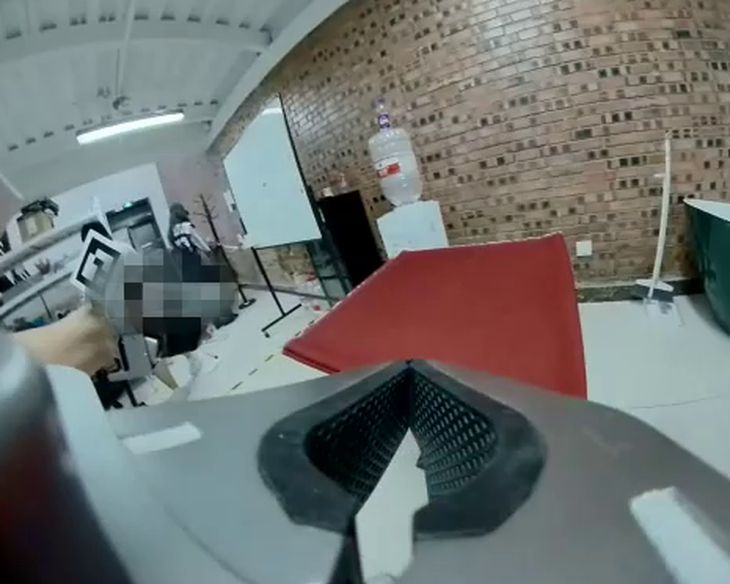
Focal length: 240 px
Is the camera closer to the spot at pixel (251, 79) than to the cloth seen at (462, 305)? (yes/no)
No
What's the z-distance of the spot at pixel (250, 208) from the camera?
186.5cm
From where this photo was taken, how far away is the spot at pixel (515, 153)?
98.6cm
